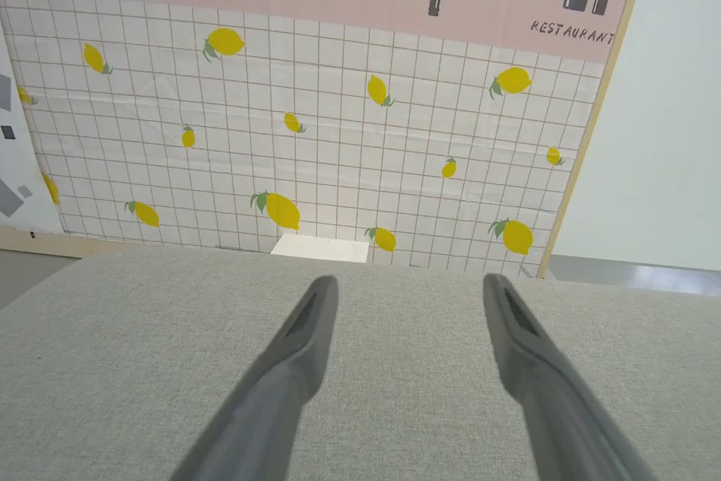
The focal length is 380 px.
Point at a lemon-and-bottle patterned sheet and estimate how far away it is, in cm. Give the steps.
Pixel: (239, 128)
Opposite edges: (26, 111), (571, 165)
Span in pixels = sqrt((571 - 26)**2 + (165 - 111)**2) = 548 px
Real span ~ 123.9 cm
Depth = focal length * real span / span in pixels = 380 * 123.9 / 548 = 85.9 cm
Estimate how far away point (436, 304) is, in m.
0.371
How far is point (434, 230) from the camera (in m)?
0.945
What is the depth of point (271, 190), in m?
0.898
